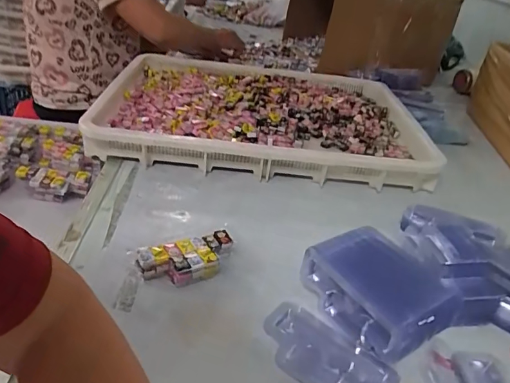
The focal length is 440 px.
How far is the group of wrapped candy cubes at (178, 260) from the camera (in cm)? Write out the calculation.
Edges: (136, 264), (233, 241)
Real size ≈ 12.0 cm
Size in the image = √((233 - 136)² + (264 - 241)²) = 100 px
Depth = focal length × real size / size in the image = 440 × 12.0 / 100 = 52.8 cm
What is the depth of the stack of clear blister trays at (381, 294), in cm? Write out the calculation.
Edges: (318, 243), (432, 336)
Real size ≈ 16.3 cm
Size in the image = √((432 - 318)² + (336 - 243)²) = 147 px
Depth = focal length × real size / size in the image = 440 × 16.3 / 147 = 48.8 cm
